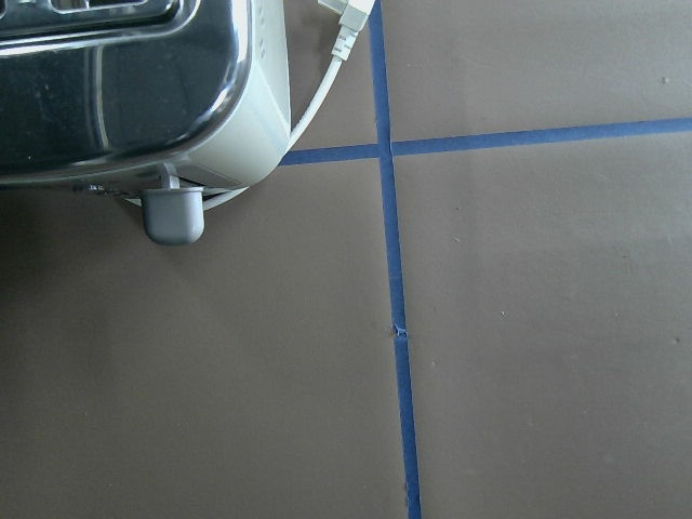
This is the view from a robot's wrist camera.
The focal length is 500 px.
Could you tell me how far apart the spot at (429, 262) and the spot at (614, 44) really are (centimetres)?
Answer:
20.5
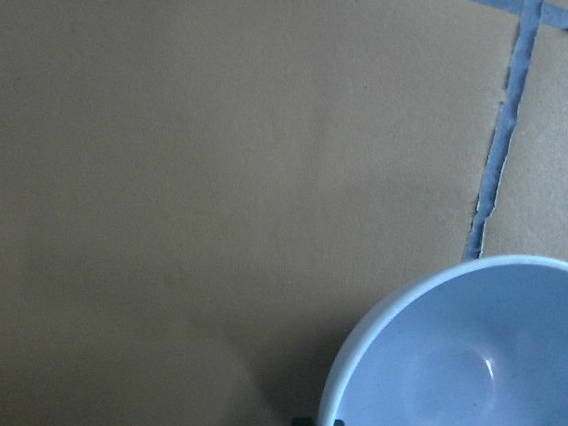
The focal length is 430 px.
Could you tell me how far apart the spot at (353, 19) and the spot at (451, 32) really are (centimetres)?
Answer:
4.7
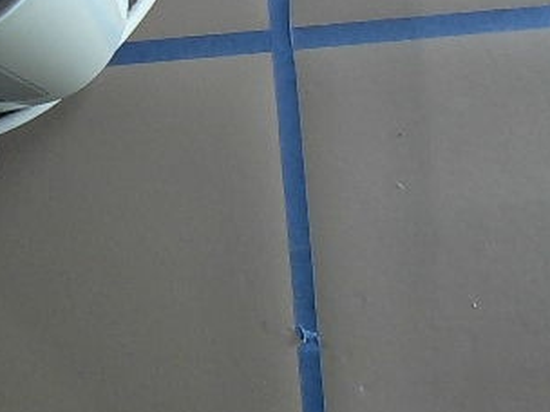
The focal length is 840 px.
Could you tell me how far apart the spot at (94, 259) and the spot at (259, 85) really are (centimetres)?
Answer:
10.6
